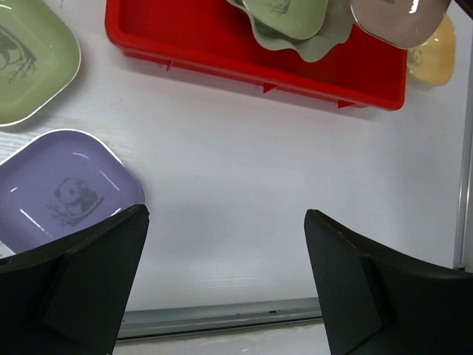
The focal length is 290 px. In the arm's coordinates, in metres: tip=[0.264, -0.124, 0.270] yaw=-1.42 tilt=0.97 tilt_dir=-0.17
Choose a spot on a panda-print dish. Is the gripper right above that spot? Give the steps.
Panda-print dish: at (64, 183)
Where the gripper would land: (150, 195)
Error right in the image ≈ -0.100 m
Error up in the image ≈ 0.015 m
Image right, in the arm's axes = (cos(yaw), sin(yaw)) = (cos(-1.42), sin(-1.42)) = (0.150, -0.989)
Image up, in the arm's axes = (-sin(yaw), cos(yaw)) = (0.989, 0.150)
Move = error right × image right + error up × image up = -0.100 × (0.150, -0.989) + 0.015 × (0.989, 0.150) = (0.000, 0.101) m
Goal = tip + move = (0.264, -0.124) + (0.000, 0.101) = (0.264, -0.023) m
Distance to move = √(0.000² + 0.101²) = 0.101 m
Lined up (within 0.02 m)? 0.101 ≥ 0.02, so no
